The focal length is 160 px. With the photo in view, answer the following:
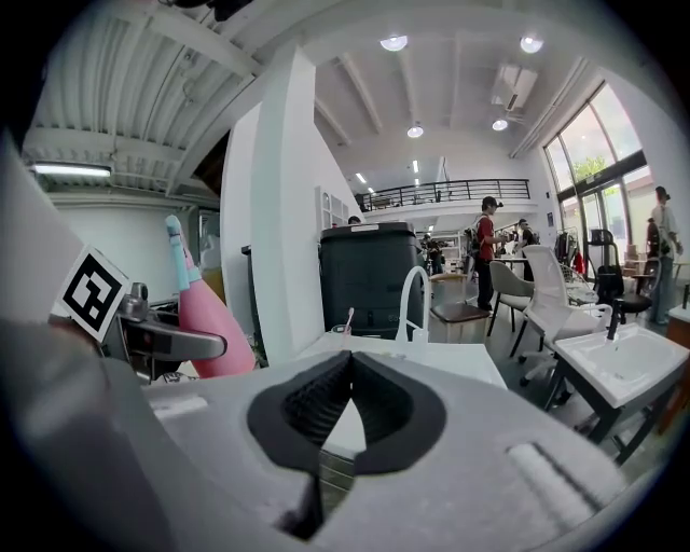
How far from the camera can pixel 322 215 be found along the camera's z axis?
2090 millimetres

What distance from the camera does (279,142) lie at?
0.565 m

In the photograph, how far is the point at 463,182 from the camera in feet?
15.335

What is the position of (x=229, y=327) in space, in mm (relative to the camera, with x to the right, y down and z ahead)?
(-142, 67, 164)

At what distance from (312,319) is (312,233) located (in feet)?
1.371

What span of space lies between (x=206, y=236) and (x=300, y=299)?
195.5 centimetres

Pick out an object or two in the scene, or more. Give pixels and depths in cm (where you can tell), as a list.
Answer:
- white sink [623,361]
- spray bottle [208,314]: 14.9 cm

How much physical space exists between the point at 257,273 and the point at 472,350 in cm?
93.7

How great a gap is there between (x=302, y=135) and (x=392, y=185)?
612.9 centimetres

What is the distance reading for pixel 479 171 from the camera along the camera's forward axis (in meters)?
4.331

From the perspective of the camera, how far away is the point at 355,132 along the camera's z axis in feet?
16.370

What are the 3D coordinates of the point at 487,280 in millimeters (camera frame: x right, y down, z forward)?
(1896, 128, 1818)

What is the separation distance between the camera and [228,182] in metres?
1.150

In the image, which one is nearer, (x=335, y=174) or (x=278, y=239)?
(x=278, y=239)

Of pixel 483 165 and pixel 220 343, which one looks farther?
pixel 483 165

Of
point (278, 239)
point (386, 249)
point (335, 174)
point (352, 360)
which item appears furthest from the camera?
point (335, 174)

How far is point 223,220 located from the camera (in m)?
1.161

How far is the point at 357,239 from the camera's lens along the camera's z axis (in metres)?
0.812
